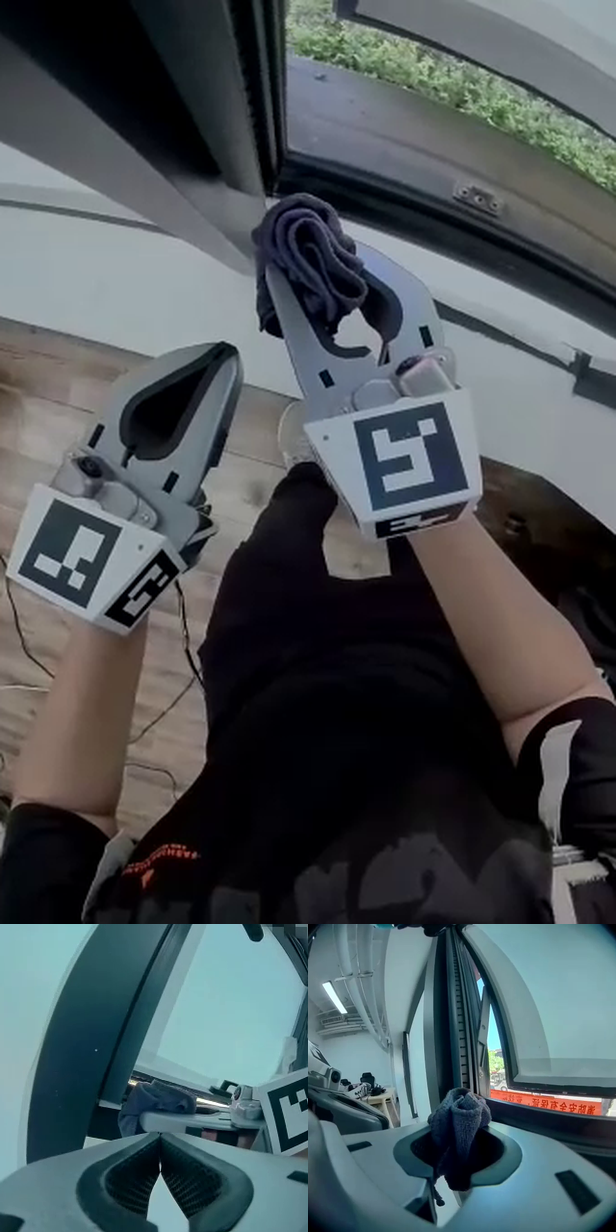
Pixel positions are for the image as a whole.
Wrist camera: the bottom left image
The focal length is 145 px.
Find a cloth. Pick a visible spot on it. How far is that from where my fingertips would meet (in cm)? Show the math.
Where the fingertips would meet: pixel (168, 1127), depth ≈ 11.0 cm
Cloth: pixel (155, 1100), depth ≈ 16.3 cm
Ahead = object depth − fingertip depth = 16.3 − 11.0 = 5.3 cm
Right of the fingertips ≈ -1.1 cm
Down from the fingertips ≈ -0.7 cm
Distance = √(ahead² + right² + down²) = √(5.3² + (-1.1)² + (-0.7)²) = 5.5 cm
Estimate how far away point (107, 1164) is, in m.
0.062
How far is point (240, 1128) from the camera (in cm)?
11.1
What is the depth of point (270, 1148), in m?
0.089
